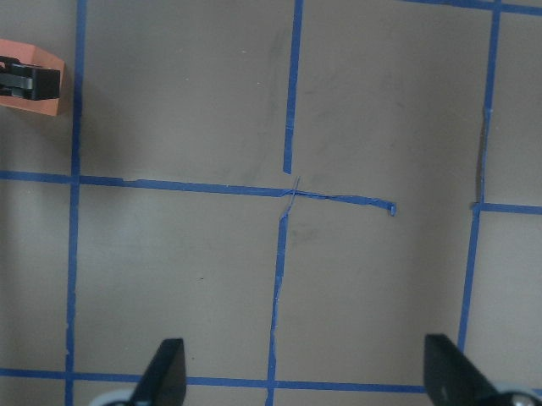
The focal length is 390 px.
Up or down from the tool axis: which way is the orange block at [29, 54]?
up
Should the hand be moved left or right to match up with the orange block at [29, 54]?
left
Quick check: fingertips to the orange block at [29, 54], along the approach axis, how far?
about 235 millimeters
